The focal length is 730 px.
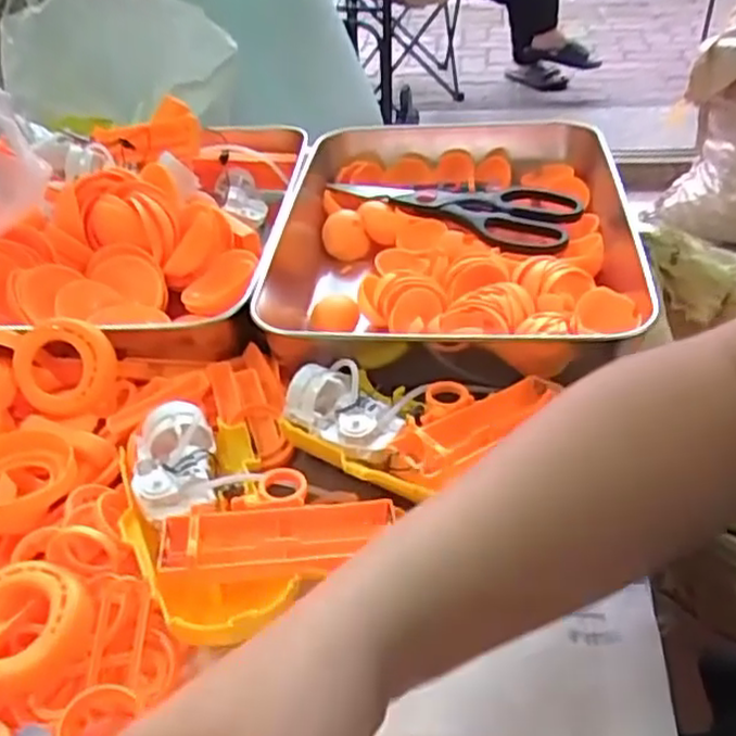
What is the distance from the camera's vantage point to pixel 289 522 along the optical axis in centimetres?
35.7

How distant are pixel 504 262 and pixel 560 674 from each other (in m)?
0.284

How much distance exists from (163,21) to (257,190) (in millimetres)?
721

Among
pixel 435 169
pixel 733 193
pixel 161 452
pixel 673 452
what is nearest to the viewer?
pixel 673 452

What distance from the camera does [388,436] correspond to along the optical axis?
1.254 feet

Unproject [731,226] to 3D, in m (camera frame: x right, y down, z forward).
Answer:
(0.910, -0.355, 1.840)

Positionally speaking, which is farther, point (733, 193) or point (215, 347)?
point (733, 193)

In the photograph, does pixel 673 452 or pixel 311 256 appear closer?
pixel 673 452

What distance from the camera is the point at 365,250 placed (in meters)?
0.582

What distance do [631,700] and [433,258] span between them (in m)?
0.315

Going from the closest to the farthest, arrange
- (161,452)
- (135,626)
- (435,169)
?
(135,626), (161,452), (435,169)

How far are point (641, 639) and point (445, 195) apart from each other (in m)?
0.376

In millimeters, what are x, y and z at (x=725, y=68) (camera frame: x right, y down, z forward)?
(866, -724, 1778)

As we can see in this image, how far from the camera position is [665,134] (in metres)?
2.244

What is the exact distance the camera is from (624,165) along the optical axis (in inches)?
89.57

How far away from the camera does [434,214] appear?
574mm

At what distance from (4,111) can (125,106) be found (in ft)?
2.200

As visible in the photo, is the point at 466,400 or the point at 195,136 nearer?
the point at 466,400

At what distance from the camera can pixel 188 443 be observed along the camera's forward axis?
38.1cm

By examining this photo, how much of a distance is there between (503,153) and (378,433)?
34.5 centimetres

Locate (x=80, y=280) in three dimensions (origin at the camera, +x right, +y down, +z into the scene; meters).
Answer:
(-0.193, -0.059, 0.493)

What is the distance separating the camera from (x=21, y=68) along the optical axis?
1067mm

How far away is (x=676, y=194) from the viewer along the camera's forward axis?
202.9cm
